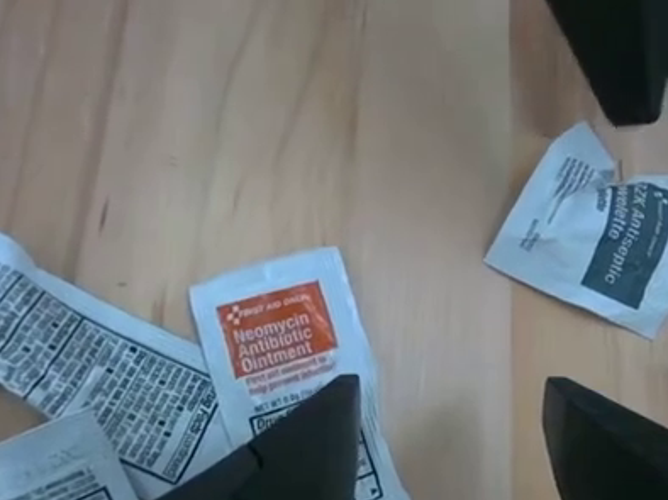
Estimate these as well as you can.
- Exercise: find the lateral displacement from the fingertips to the orange-labelled ointment packet at x=285, y=387. Answer in centimetres.
- left by 3.4 cm
- what is distance of the orange-labelled ointment packet at x=285, y=387 to the camera
Answer in centimetres.
- 11.2 cm
